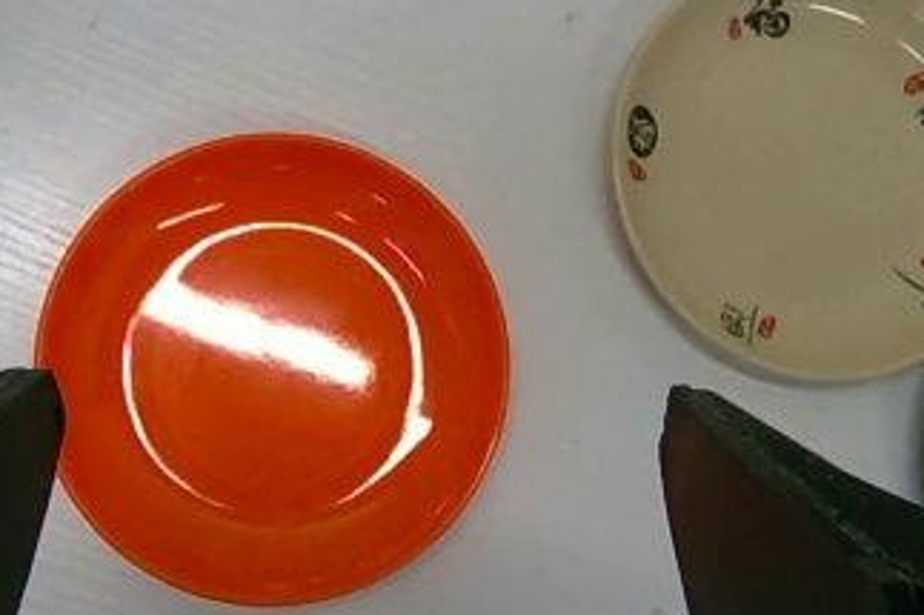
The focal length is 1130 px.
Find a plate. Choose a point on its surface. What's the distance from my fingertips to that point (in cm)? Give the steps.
Where the fingertips would meet: at (351, 405), depth ≈ 14.9 cm
Plate: at (273, 333), depth ≈ 36.9 cm
Ahead = object depth − fingertip depth = 36.9 − 14.9 = 22.0 cm
Right of the fingertips ≈ -3.5 cm
Down from the fingertips ≈ 0.1 cm
Total distance = √(ahead² + right² + down²) = √(22.0² + (-3.5)² + 0.1²) = 22.3 cm
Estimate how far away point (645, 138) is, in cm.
39.3
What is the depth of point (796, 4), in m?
0.408
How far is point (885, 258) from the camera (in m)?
0.400
